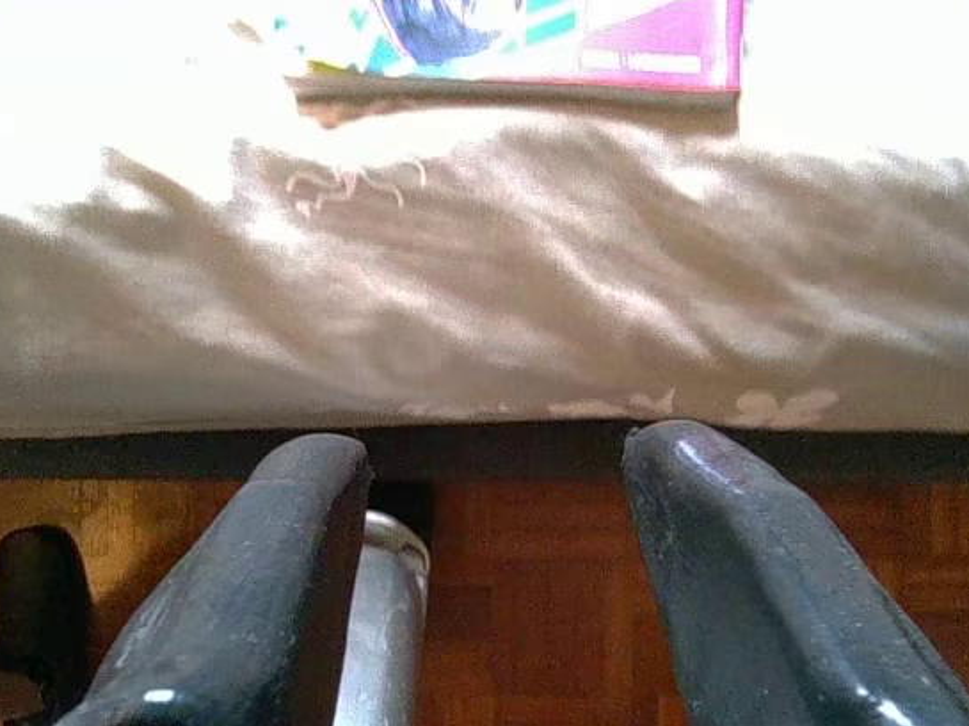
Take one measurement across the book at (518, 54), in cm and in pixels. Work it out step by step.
Actual span ≈ 14.1 cm
Edge pixels: (287, 54), (740, 54)
Span in pixels = 740 - 287 = 453 px
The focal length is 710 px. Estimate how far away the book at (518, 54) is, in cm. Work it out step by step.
Distance = focal length × actual span / span in pixels = 710 × 14.1 / 453 = 22.1 cm
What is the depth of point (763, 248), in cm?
24.2
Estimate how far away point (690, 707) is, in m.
0.084
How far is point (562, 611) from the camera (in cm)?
74.3
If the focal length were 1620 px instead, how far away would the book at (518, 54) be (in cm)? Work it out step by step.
Distance = focal length × actual span / span in pixels = 1620 × 14.1 / 453 = 50.4 cm
